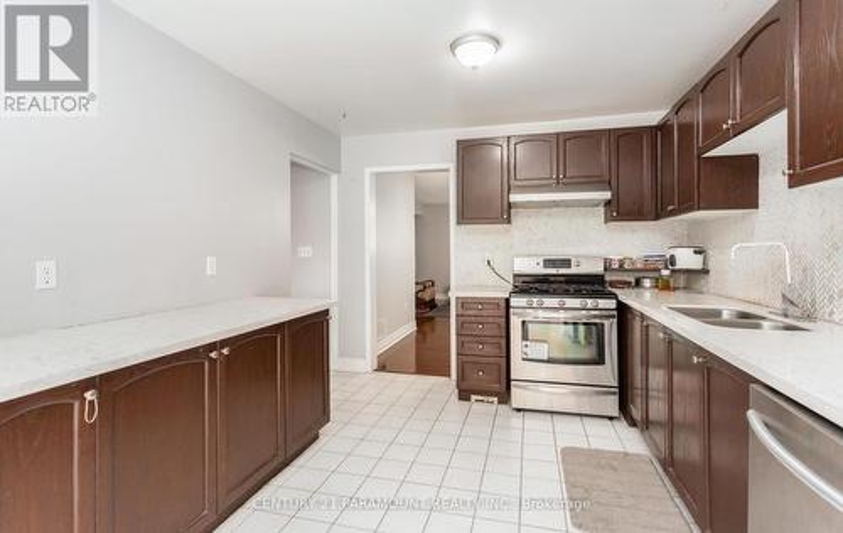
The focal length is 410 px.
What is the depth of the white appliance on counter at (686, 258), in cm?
307.4
